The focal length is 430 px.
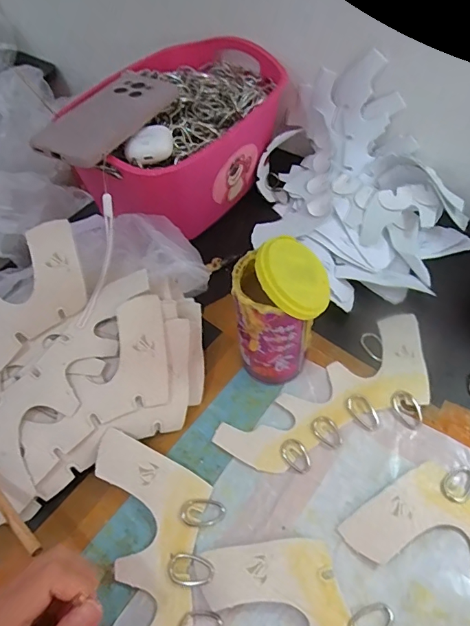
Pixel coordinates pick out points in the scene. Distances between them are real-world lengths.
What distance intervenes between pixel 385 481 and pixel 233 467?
0.406 feet

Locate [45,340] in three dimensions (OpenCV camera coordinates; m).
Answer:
(-0.172, 0.025, 0.393)

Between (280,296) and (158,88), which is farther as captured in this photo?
(158,88)

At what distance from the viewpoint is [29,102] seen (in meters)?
0.667

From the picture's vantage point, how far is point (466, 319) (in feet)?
1.464

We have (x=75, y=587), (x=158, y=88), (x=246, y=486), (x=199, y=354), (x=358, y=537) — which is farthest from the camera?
(x=158, y=88)

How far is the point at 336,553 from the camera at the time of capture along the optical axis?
32.4 cm

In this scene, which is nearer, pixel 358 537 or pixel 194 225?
pixel 358 537

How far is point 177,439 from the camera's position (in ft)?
1.273

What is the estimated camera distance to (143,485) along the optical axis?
0.353m

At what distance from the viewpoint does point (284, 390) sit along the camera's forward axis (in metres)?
0.407

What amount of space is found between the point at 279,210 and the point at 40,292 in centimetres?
30.3

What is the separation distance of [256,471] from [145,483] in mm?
92

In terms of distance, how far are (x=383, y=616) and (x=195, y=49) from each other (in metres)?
0.623

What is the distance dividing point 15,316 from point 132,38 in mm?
1058

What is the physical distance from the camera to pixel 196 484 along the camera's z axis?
1.173ft

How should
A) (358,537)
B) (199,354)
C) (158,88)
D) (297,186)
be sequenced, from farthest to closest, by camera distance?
1. (297,186)
2. (158,88)
3. (199,354)
4. (358,537)

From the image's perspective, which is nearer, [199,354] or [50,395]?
[50,395]

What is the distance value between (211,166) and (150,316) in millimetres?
189

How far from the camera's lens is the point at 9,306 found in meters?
0.384

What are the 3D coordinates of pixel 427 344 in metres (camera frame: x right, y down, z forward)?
(0.187, 0.031, 0.422)

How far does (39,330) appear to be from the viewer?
0.391 meters

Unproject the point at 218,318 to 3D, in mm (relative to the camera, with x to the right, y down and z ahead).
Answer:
(-18, 6, 470)
